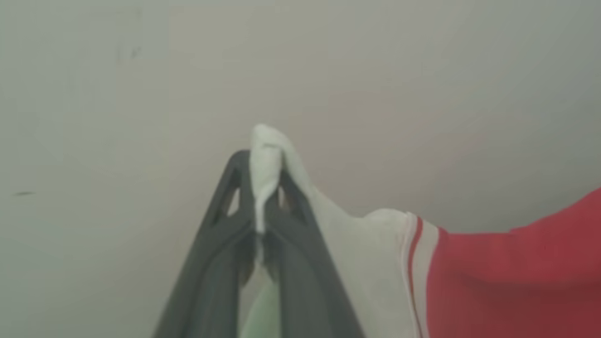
**Need depth of point (38, 147) from the camera.**
32 centimeters

**What's the depth to point (116, 118)?**
33 centimeters

**How far into the scene is point (414, 49), counting from the camera?**
40 centimeters

**depth of point (288, 62) relative to point (212, 257), how much more**
29 centimeters

**In terms of distance from the camera, does point (273, 15) exceed point (445, 50)? Yes or no?**
no

**Measure the straight-line distance from point (288, 62) to point (445, 50).**
17 centimeters

**Distance from point (414, 49) to point (273, 15)?**
15 centimeters

